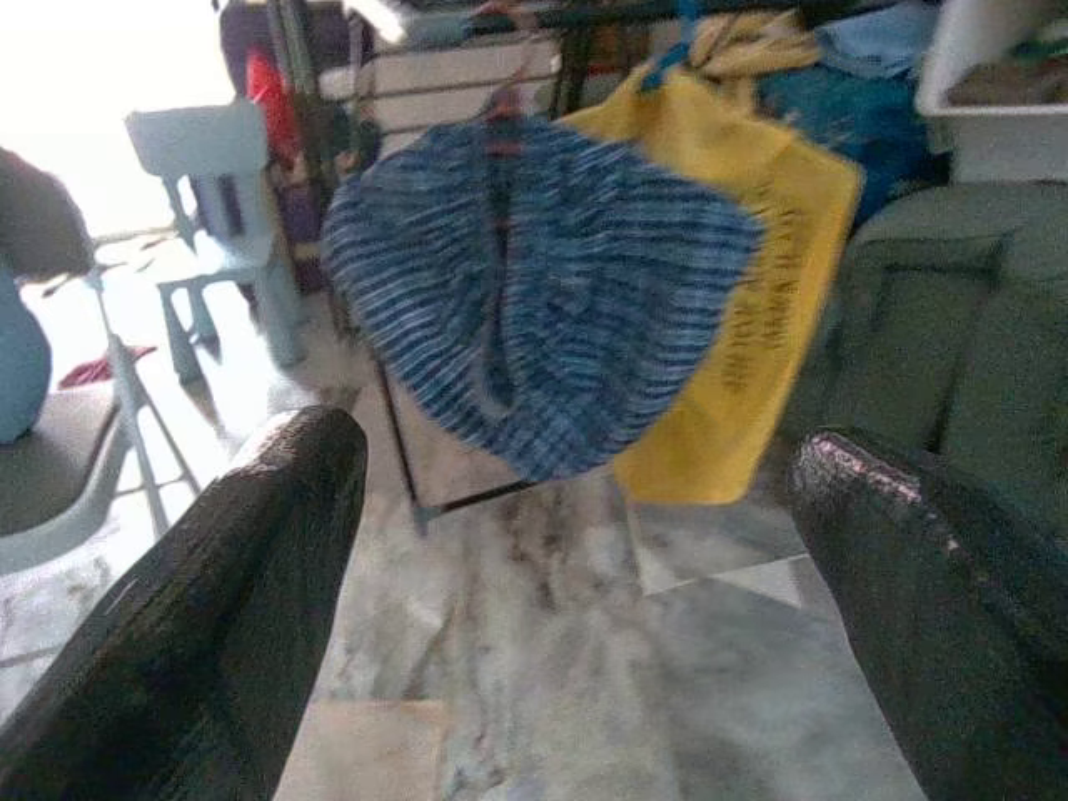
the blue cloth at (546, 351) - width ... 37.0 cm
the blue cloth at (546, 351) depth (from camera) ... 68.1 cm
